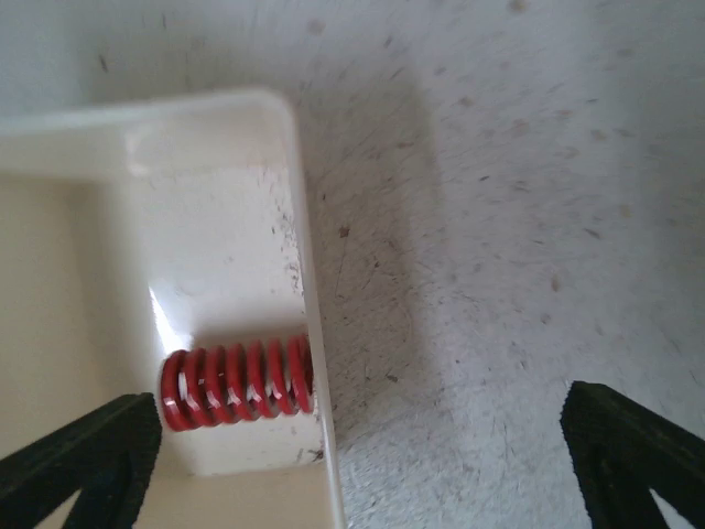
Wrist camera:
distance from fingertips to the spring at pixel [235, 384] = 6.8 centimeters
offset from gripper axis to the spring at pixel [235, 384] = left 4.2 centimeters, down 3.3 centimeters
